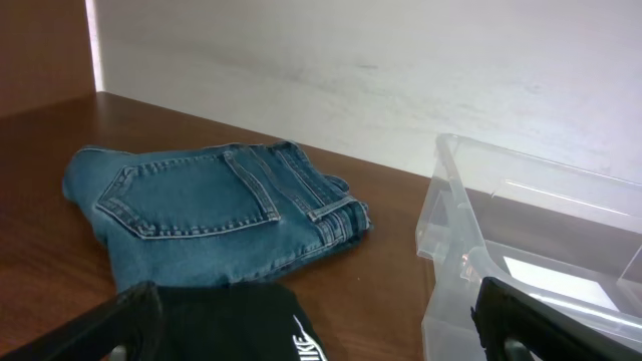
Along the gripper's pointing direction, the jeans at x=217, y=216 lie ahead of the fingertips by 19 cm.
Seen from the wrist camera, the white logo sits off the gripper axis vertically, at 14 cm down.
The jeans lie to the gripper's left.
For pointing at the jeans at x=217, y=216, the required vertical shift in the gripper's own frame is down.
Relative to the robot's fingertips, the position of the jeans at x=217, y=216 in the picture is higher.
